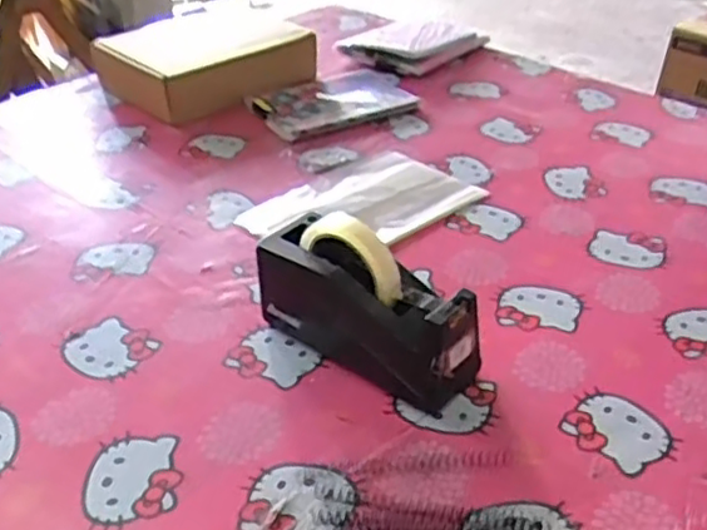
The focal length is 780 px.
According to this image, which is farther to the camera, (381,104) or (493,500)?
(381,104)

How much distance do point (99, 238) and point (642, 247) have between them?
1.972ft

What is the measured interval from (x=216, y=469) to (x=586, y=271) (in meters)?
0.432

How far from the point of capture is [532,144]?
105.5 centimetres

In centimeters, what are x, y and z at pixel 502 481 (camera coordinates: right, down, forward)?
(11.3, 16.4, 57.8)

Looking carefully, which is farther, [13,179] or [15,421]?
[13,179]

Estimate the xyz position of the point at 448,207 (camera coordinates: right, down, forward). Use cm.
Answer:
(11.1, -6.7, 90.8)

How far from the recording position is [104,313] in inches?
30.04

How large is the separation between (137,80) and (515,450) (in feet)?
2.645

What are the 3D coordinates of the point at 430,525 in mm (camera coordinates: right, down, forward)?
(55, 187, 548)

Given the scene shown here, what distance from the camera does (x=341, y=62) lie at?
1.271m

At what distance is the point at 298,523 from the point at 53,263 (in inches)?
17.34

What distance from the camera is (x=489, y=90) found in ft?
4.000

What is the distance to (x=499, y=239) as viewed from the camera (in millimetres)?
870

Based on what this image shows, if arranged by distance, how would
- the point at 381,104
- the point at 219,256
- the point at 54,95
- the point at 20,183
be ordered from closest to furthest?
the point at 219,256
the point at 20,183
the point at 381,104
the point at 54,95

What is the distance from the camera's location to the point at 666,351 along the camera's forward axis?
0.704m

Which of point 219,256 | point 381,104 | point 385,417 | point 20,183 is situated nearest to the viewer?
point 385,417

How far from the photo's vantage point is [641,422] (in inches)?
24.88

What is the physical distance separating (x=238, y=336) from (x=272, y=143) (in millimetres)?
406

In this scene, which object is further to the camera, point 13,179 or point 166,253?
point 13,179

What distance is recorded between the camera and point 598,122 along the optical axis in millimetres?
1099

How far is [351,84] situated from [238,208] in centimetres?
39.1

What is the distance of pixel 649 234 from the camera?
2.828ft
